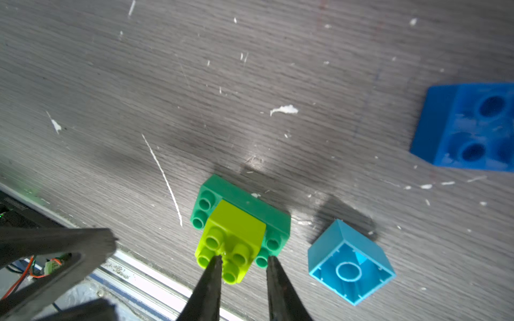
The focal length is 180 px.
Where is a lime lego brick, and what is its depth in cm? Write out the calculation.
Position in the image: (233, 235)
Endpoints: (204, 228), (254, 258)
Size in the image = √((254 − 204)² + (258 − 228)²) = 58 px
Physical size ≈ 3.2 cm
Depth = focal length × physical size / size in the image = 180 × 3.2 / 58 = 9.9 cm
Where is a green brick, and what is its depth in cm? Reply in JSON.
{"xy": [216, 190], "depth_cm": 11.7}
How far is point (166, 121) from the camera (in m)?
0.130
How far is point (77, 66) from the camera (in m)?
0.137
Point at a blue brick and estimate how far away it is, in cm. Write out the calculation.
Position in the image: (348, 263)
Endpoints: (332, 290), (368, 239)
Size in the image = √((368 − 332)² + (290 − 239)²) = 62 px
Physical size ≈ 3.6 cm
Depth = focal length × physical size / size in the image = 180 × 3.6 / 62 = 10.5 cm
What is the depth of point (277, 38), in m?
0.095
